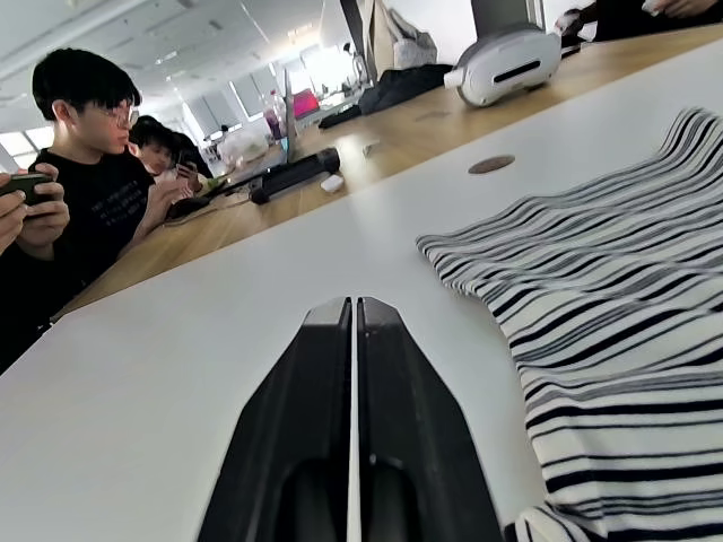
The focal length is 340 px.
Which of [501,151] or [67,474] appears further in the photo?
[501,151]

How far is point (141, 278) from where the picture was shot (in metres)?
0.591

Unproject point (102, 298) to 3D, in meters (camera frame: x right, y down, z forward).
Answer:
(-0.453, 0.014, 0.590)

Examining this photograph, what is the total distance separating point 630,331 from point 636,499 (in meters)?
0.070

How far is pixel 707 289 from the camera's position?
0.490ft

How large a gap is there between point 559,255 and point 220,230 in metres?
0.578

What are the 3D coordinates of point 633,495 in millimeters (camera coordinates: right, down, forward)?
(84, 64, 107)

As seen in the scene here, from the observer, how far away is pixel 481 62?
1.964 feet

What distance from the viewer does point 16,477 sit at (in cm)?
24.9

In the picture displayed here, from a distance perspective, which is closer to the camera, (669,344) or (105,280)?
(669,344)

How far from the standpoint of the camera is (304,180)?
69.3 cm

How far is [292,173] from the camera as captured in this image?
693 mm

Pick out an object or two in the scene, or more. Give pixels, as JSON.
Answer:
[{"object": "shirt", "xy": [633, 293]}]

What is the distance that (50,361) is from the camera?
41.2 cm

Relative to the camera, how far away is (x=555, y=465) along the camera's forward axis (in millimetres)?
121

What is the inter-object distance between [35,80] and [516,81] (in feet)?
3.555

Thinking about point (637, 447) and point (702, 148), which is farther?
point (702, 148)

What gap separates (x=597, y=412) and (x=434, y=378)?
0.337 feet
